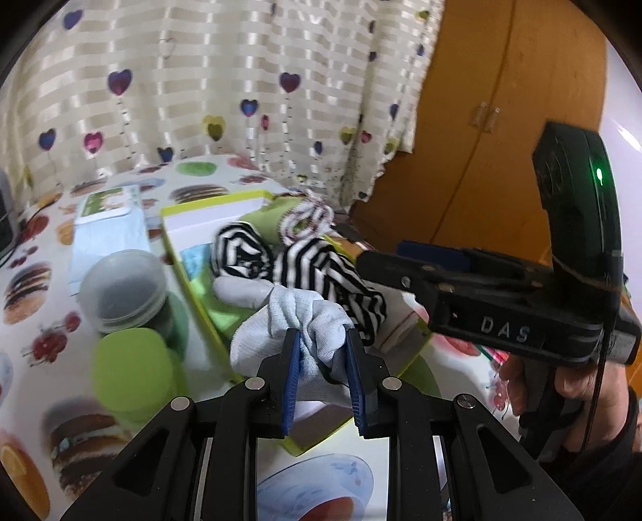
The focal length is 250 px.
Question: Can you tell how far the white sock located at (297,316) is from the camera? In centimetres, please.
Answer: 12.0

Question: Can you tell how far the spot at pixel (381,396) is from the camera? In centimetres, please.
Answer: 7.3

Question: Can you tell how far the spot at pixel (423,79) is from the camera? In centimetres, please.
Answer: 64.6

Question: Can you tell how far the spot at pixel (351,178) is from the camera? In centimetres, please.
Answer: 92.6

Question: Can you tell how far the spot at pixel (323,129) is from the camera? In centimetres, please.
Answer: 70.3

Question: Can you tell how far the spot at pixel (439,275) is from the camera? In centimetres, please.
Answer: 10.5

